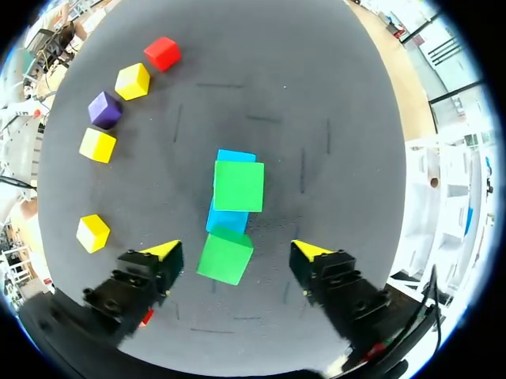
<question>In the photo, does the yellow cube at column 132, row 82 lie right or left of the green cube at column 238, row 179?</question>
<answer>left</answer>
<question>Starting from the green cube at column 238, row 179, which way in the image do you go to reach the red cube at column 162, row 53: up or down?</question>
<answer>up</answer>
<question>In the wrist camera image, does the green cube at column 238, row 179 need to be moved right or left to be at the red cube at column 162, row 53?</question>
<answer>left</answer>
